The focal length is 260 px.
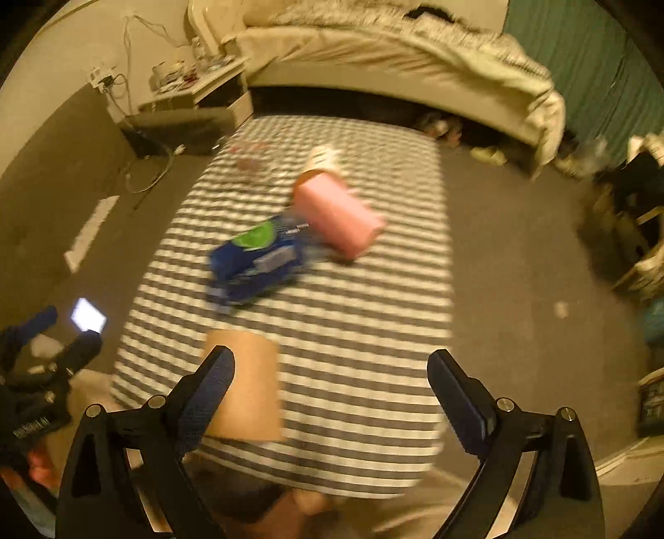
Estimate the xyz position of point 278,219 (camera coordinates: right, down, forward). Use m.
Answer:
(-0.053, -0.059, 0.248)

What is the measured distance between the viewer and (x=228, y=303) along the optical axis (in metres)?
0.278

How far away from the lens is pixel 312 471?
0.200 meters

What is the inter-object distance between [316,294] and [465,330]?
2.345 feet

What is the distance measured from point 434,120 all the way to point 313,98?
2.578 ft

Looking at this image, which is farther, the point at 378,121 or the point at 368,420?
the point at 378,121

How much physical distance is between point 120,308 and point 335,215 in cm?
59.7

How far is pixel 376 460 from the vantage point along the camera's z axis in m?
0.205

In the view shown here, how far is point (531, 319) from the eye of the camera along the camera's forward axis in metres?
0.792

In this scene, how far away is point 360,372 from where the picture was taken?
9.74 inches

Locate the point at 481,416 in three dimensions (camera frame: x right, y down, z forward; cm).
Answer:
(4.8, 4.4, 6.3)

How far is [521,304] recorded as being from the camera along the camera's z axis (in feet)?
2.692

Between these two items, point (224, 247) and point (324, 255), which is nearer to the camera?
point (224, 247)

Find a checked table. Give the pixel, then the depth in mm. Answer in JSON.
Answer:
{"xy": [374, 332], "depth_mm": 267}

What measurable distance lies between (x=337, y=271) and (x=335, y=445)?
193mm

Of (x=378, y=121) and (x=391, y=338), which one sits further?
(x=378, y=121)

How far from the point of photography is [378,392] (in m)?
0.238

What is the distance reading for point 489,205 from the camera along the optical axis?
41.27 inches
